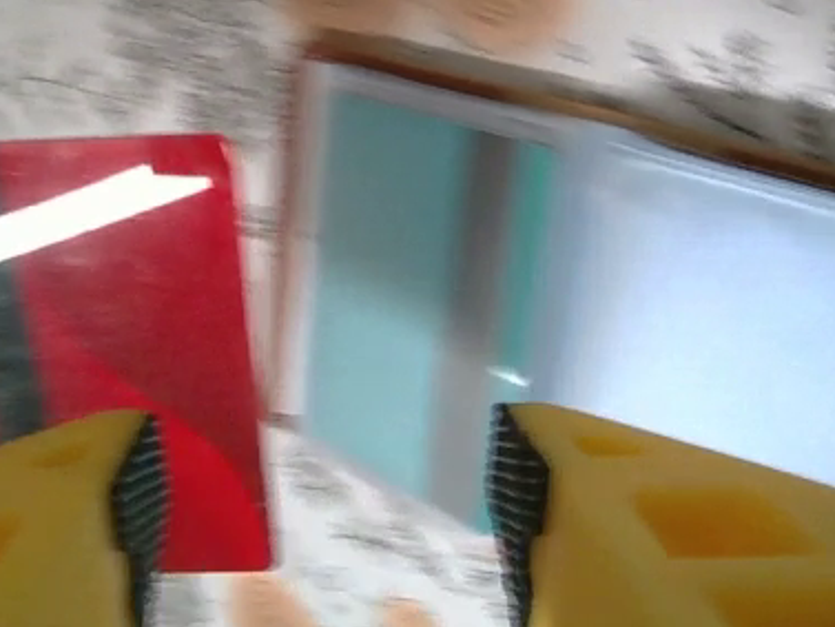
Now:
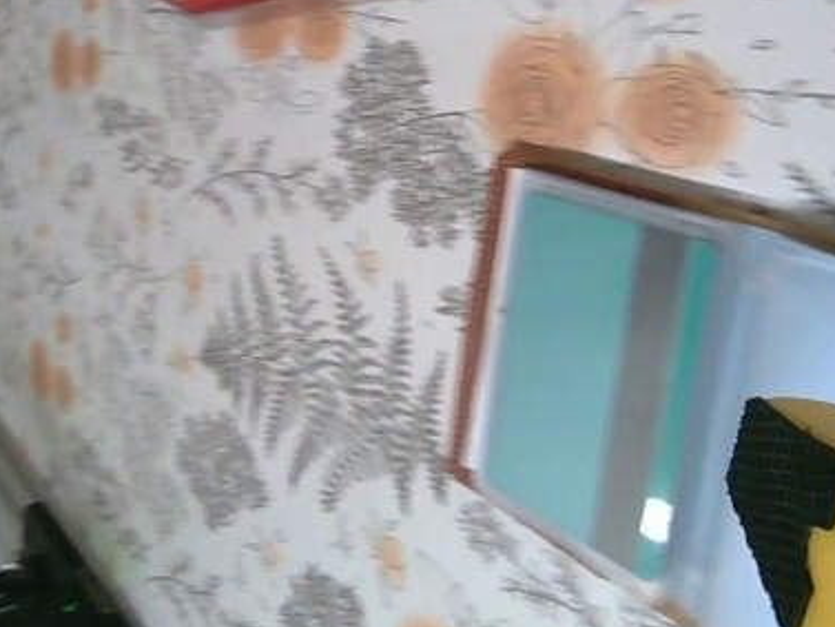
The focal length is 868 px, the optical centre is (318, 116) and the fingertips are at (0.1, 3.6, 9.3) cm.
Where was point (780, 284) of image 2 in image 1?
[627, 192]
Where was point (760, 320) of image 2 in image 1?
[604, 235]
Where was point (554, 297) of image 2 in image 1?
[370, 218]
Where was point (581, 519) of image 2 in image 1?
[409, 468]
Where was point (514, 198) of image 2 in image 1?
[321, 100]
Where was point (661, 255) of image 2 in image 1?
[488, 160]
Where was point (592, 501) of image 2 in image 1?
[420, 448]
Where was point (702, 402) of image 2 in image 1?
[539, 332]
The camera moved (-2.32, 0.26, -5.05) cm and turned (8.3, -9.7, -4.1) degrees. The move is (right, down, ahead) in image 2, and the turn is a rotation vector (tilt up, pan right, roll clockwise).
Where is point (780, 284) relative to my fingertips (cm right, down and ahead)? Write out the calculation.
Same point in image 1: (627, 192)
Lens distortion: small
Corrected for the turn = (627, 192) rotated by (-8.3, 9.7, 4.1) degrees = (804, 363)
Disparity in y = 363 - 284 = 79 px
Pixels from centre = 363 - 116 = 247 px
Depth = (focal length * move down - pixels from centre * move ahead) / disparity = (868 * 0.26 - 247 * (-5.05)) / 79 = (225.68 - (-1247.35)) / 79 = 1473.03 / 79 = 18.6 cm
Right of the camera: about 10.0 cm
Down from the camera: about 3.7 cm
From the fingertips = (right, down, depth) - fingertips = (10.0, 3.7, 18.6) - (0.1, 3.6, 9.3) = (9.9, 0.1, 9.3) cm
Between the fingers? no
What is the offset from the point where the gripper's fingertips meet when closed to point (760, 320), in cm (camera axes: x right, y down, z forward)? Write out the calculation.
Same point in image 1: (604, 235)
Lens distortion: small
Corrected for the turn = (604, 235) rotated by (-8.3, 9.7, 4.1) degrees = (777, 410)
Disparity in y = 410 - 320 = 90 px
Pixels from centre = 410 - 116 = 294 px
Depth = (focal length * move down - pixels from centre * move ahead) / disparity = (868 * 0.26 - 294 * (-5.05)) / 90 = (225.68 - (-1484.7)) / 90 = 1710.38 / 90 = 19.0 cm
Right of the camera = (x - centre x) * depth / focal length = (760 - 318) * 19.0 / 868 = 9.7 cm
Down from the camera = (y - centre y) * depth / focal length = (320 - 116) * 19.0 / 868 = 4.5 cm
From the fingertips = (right, down, depth) - fingertips = (9.7, 4.5, 19.0) - (0.1, 3.6, 9.3) = (9.6, 0.9, 9.7) cm
Between the fingers? no
